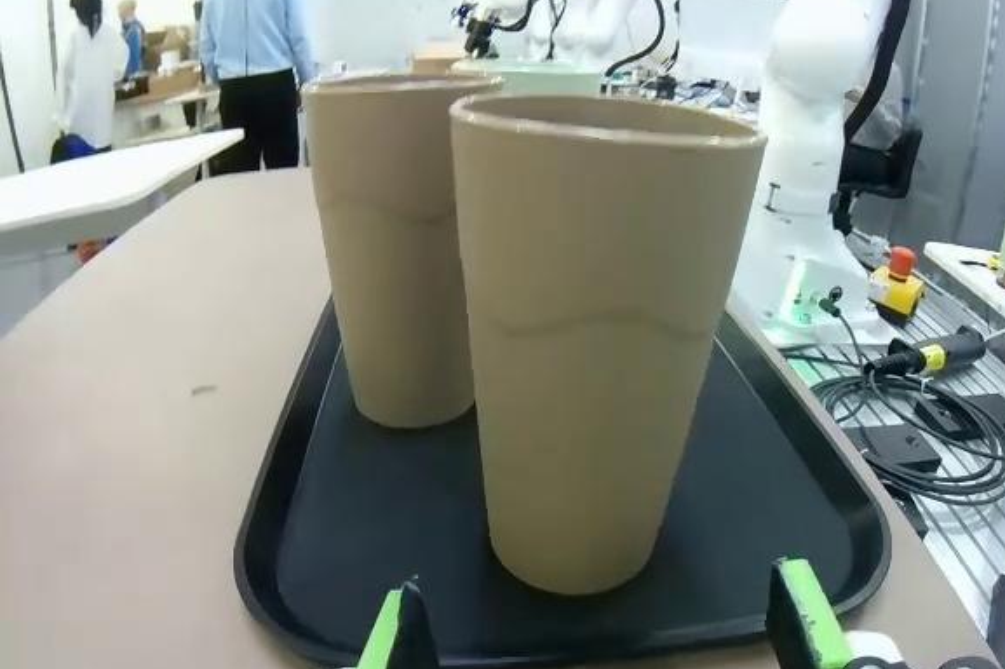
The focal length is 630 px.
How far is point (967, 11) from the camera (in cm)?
237.7
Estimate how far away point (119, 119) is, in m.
3.162
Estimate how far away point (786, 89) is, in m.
0.626
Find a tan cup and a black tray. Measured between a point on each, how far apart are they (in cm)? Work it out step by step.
Tan cup: at (601, 206), depth ≈ 13.3 cm
Black tray: at (361, 506), depth ≈ 25.3 cm
Offset in the image plane ≈ 12.5 cm
Depth offset = 25.3 − 13.3 = 12.0 cm
Distance = √(offset in the image plane² + depth offset²) = √(12.5² + 12.0²) = 17.3 cm
